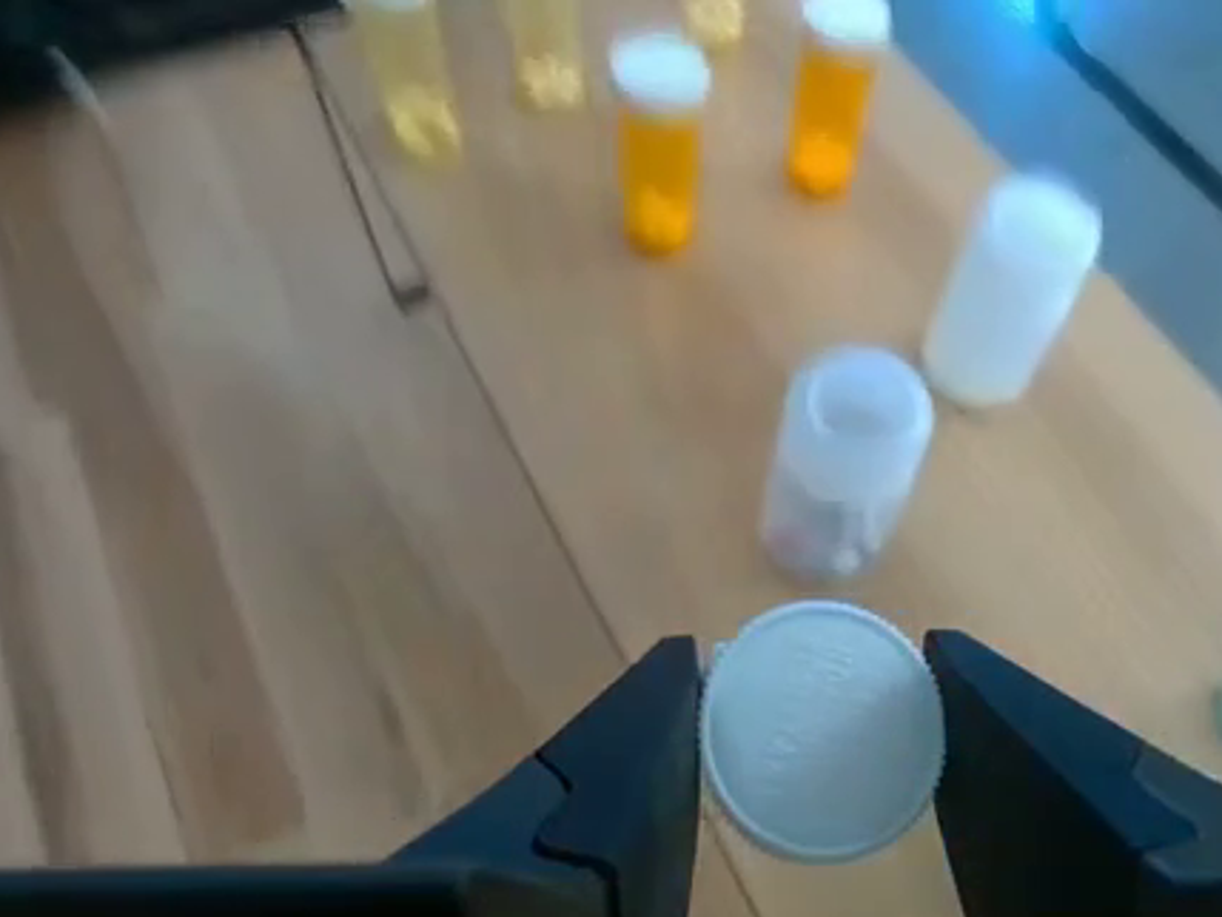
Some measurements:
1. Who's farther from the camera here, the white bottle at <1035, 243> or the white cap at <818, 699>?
white bottle
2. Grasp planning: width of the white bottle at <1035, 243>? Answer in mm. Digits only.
32
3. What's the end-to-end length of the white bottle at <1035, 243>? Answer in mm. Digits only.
65
